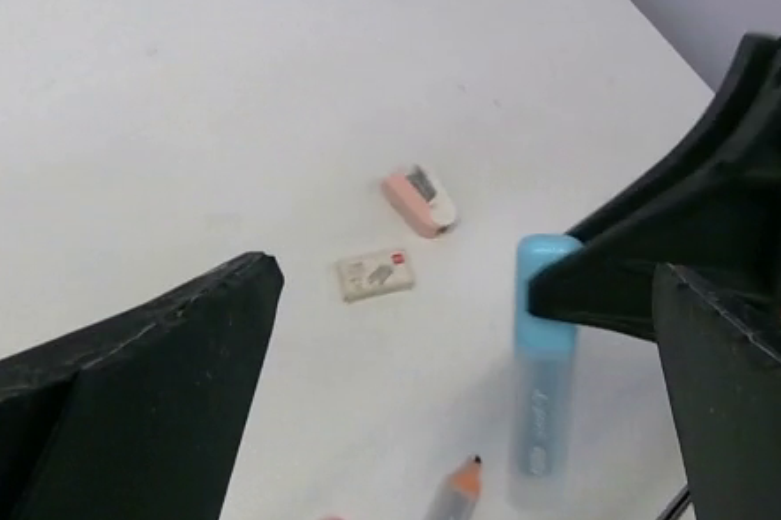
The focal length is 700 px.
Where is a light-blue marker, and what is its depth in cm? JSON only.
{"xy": [543, 342], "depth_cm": 25.3}
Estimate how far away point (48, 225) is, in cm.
48.6
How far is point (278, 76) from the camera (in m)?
0.614
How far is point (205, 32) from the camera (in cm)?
61.0
